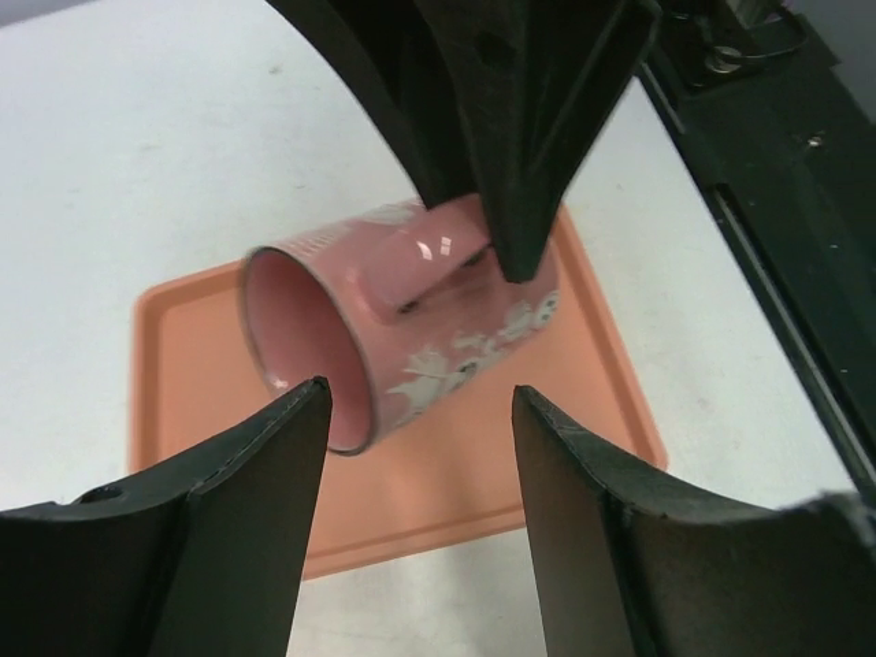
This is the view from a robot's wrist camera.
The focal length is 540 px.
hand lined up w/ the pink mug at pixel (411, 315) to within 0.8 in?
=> yes
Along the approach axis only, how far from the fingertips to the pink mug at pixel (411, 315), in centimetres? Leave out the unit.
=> 4
